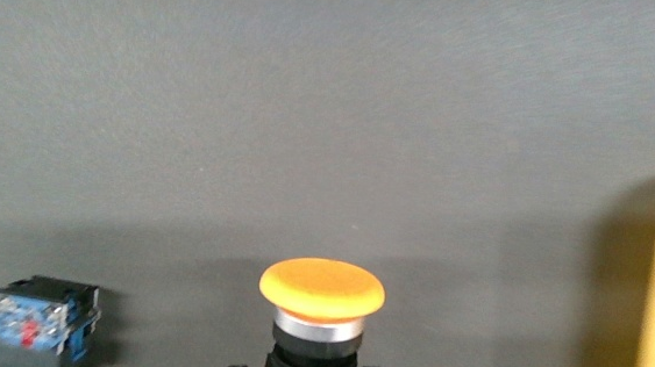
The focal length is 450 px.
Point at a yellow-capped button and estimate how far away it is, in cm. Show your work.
Position in the image: (319, 289)
Endpoints: (259, 286), (383, 293)
Span in pixels = sqrt((383 - 259)**2 + (293 - 286)**2) = 124 px
Physical span ~ 4.0 cm
Depth = focal length * physical span / span in pixels = 450 * 4.0 / 124 = 14.5 cm
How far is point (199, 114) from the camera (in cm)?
20.8
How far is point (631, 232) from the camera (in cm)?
21.3
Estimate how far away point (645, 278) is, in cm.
21.8
